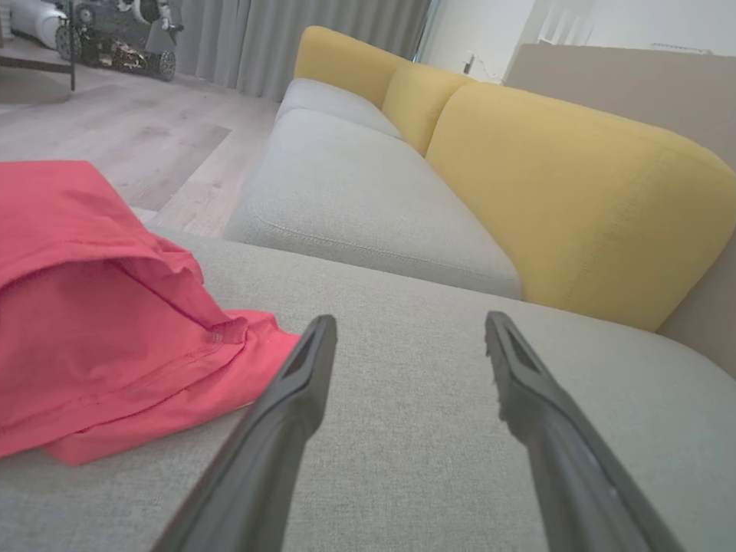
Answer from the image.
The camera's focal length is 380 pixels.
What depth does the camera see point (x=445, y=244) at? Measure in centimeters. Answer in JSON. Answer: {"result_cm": 70.1}
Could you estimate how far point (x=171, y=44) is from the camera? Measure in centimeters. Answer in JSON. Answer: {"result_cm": 283.1}
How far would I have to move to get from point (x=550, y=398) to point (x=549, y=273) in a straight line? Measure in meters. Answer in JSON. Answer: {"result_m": 0.737}
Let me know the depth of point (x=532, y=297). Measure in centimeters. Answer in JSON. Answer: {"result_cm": 76.1}
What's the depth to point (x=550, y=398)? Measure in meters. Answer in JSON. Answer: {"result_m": 0.069}
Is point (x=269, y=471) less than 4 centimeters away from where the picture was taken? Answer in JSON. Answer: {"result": false}
